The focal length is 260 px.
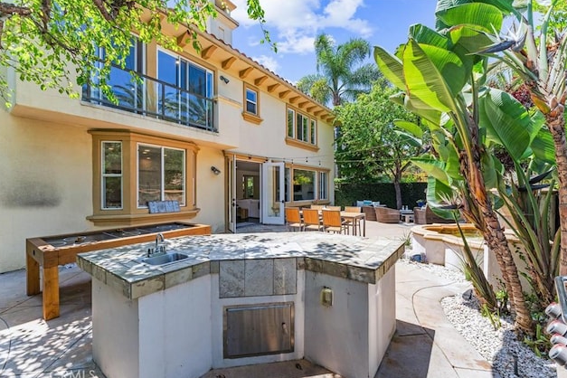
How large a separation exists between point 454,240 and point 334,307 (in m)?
4.88

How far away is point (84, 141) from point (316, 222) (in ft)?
23.7

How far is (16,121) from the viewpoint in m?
6.18

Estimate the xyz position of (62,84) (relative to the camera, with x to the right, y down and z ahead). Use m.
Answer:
(-5.17, -2.45, 6.11)

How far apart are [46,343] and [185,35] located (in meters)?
8.58

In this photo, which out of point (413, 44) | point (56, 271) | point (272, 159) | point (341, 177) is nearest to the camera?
point (413, 44)

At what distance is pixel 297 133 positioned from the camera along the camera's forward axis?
15.2 metres

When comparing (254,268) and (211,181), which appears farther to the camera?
(211,181)

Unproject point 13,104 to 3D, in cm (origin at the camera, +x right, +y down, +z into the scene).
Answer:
(-569, -178, 548)

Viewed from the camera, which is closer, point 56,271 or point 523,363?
point 523,363

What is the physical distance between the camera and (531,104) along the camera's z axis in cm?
872

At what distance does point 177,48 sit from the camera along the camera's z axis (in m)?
5.86

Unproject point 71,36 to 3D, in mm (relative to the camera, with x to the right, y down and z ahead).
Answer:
(-4115, -2962, 5078)

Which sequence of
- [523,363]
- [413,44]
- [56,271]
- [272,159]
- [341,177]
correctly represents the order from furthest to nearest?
[341,177], [272,159], [56,271], [523,363], [413,44]

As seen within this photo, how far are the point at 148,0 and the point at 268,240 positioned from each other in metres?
4.72

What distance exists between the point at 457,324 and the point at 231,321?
3.40 metres

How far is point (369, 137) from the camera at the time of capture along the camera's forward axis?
17.7 metres

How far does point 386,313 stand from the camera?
3.21 m

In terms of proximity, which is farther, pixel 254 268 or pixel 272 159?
pixel 272 159

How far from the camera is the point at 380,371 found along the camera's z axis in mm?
2860

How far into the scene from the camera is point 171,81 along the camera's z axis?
8.56 meters

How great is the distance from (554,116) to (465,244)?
6.94ft

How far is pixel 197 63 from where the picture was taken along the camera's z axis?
9.25 m
